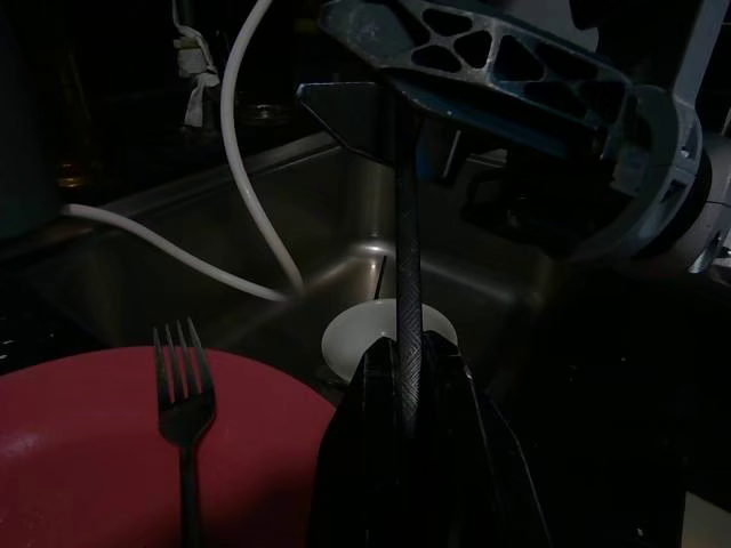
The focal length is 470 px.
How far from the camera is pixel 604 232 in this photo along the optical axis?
14.0 centimetres

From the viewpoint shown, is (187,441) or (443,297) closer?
(187,441)

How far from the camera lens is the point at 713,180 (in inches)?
5.46

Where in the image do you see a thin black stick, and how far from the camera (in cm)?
[408,275], 9.3 cm

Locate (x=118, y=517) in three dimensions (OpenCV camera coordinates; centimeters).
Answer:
(-9.0, 8.8, 16.5)

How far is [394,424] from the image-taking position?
75mm

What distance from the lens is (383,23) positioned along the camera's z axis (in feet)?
0.299

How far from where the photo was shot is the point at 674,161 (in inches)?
4.65

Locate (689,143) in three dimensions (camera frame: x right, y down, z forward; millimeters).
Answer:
(83, -33, 119)

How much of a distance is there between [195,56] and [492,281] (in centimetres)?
45.3

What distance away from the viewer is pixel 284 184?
22.49 inches

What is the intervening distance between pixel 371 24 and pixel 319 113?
3.7cm

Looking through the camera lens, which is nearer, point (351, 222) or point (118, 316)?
point (118, 316)

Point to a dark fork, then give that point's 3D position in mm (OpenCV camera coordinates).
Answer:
[177,400], at (-80, 53, 193)

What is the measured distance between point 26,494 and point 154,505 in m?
0.045

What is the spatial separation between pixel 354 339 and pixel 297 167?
22.8 centimetres

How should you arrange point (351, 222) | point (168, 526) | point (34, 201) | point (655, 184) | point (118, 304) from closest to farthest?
point (655, 184)
point (168, 526)
point (34, 201)
point (118, 304)
point (351, 222)

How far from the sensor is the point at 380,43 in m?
0.091

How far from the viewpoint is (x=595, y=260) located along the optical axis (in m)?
0.152
